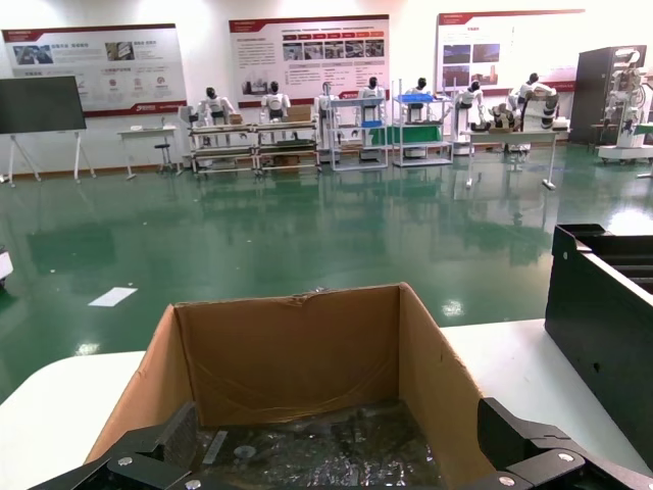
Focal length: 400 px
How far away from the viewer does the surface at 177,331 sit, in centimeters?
39.5cm
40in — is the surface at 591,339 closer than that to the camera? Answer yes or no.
yes
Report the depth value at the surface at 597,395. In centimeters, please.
45.3cm
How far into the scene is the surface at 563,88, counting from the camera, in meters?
6.398m
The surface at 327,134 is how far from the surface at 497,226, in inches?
132.0in
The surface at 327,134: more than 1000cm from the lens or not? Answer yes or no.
no
